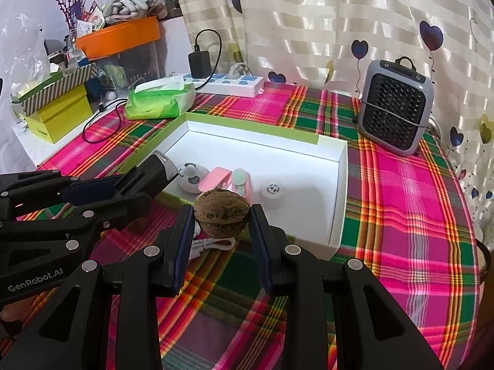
The yellow box @ (67, 111) appears at a camera distance of 41.7 centimeters.
The real-world width of the walnut @ (221, 212) is close to 3.0 centimeters.
Seen from the camera, the grey heater @ (390, 108) lies at a depth of 22.7 centimeters.
The camera is separated from the white cap @ (272, 191) by 20.7 centimeters.
To fit around the white cap @ (272, 191), the fingers should spread 2.6 centimeters.
